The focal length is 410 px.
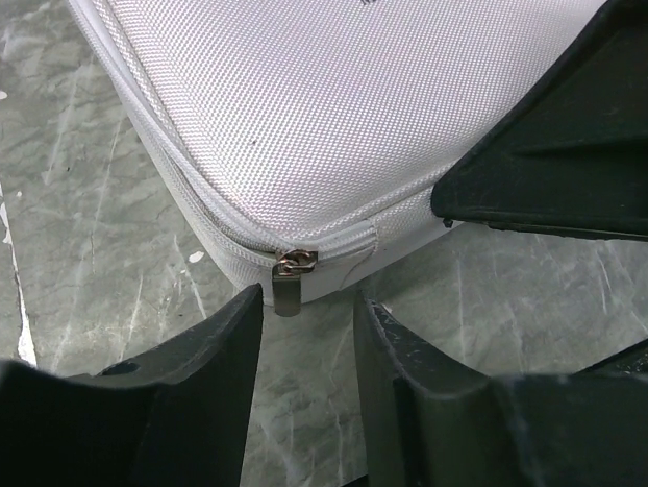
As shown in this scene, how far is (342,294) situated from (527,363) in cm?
11.6

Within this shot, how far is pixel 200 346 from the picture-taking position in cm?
8.9

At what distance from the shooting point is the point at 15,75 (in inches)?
9.05

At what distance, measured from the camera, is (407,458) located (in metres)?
0.061

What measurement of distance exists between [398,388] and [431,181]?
107 mm

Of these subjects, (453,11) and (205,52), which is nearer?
(205,52)

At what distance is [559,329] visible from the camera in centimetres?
24.4

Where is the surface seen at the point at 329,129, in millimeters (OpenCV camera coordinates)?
(2, -40, 144)

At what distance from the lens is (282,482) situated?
193 mm

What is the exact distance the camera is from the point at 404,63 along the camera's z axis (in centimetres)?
16.2

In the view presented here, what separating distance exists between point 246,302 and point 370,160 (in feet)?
0.216

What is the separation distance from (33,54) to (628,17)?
0.933ft

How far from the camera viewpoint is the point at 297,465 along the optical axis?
7.72 inches

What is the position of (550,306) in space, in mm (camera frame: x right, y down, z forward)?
(139, 38, 247)

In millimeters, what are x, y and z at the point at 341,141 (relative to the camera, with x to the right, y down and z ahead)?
(6, -36, 144)

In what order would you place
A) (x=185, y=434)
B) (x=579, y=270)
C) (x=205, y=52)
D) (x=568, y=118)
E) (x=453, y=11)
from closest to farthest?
(x=185, y=434), (x=568, y=118), (x=205, y=52), (x=453, y=11), (x=579, y=270)

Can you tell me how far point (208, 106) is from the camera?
5.52 inches

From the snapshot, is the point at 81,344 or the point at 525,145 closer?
the point at 525,145

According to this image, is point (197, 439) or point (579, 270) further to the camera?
point (579, 270)

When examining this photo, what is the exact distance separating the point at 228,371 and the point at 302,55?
118mm

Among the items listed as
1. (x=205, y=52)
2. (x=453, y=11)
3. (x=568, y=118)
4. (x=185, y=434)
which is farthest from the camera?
(x=453, y=11)

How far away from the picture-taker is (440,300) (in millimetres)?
235

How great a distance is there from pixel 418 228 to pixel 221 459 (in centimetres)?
10.7
